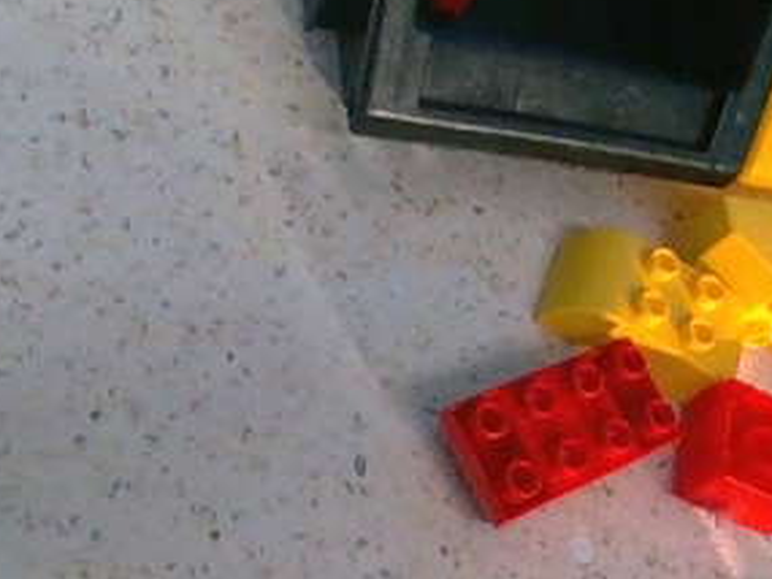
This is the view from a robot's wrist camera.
(1) Would the gripper, opening to 50 millimeters, be too small for the red lego brick seen at [572, 420]?
Solution: No
(2) On screen, is the red lego brick seen at [572, 420] positioned down or up compared with the black bin seen at [581, 25]?
Solution: Down
(3) Which side of the image should the black bin seen at [581, 25] move toward to become horizontally centred?
Solution: Left
